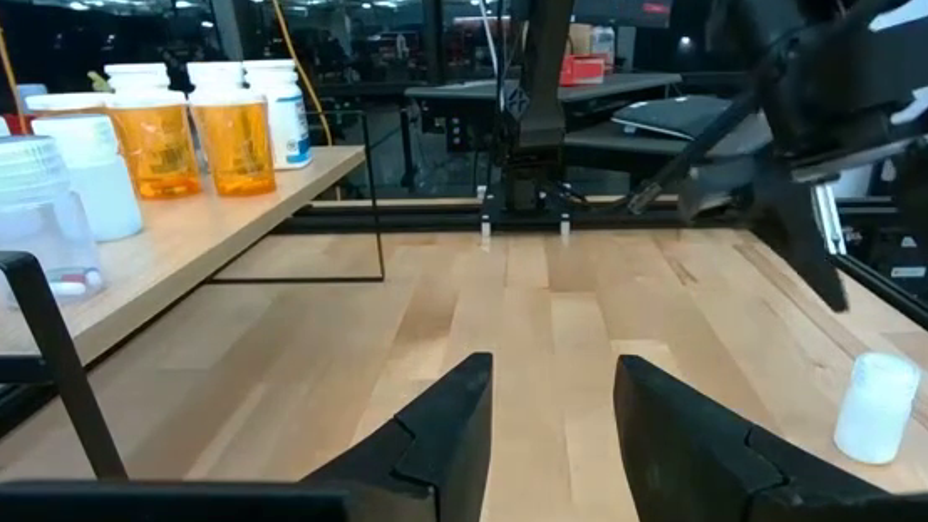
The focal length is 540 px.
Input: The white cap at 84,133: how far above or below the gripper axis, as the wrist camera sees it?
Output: 37mm up
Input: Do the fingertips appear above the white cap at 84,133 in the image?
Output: no
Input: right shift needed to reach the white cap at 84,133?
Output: no
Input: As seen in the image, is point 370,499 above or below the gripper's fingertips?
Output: below
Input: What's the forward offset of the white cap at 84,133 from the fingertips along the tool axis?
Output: 179mm
